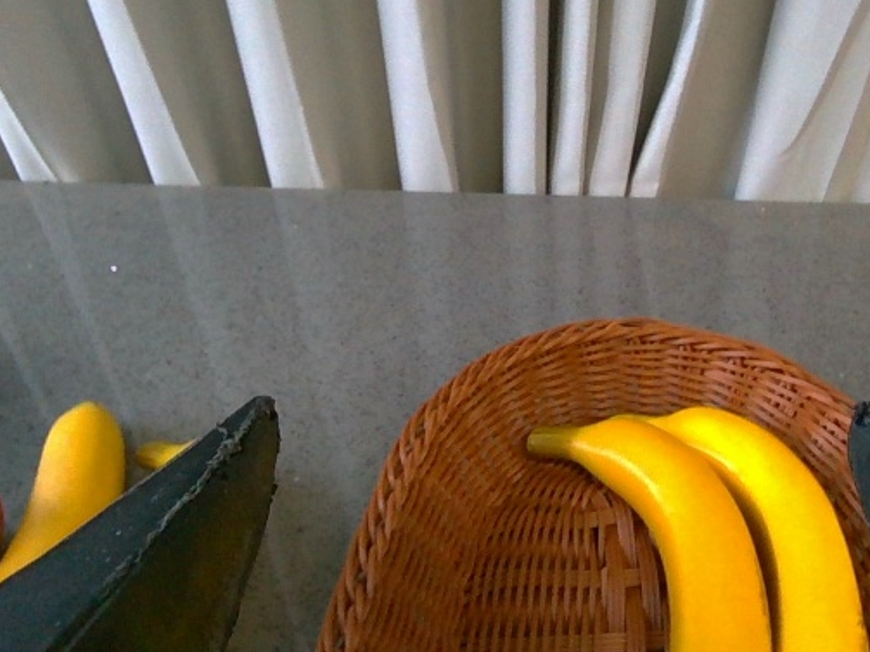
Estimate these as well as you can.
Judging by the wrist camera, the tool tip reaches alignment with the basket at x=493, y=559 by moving down.
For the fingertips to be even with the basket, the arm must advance 5 in.
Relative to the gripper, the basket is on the left.
